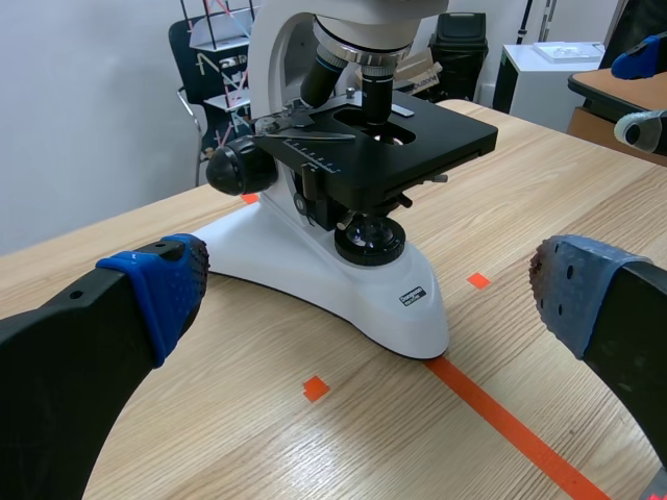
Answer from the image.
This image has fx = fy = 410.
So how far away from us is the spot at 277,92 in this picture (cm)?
~34.8 cm
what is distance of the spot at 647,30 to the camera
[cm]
~110.6 cm
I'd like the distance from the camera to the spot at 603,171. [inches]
~24.1 in
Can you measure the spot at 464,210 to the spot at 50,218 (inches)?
~52.3 in
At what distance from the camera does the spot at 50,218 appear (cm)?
~130.3 cm
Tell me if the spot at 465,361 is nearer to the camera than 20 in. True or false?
True
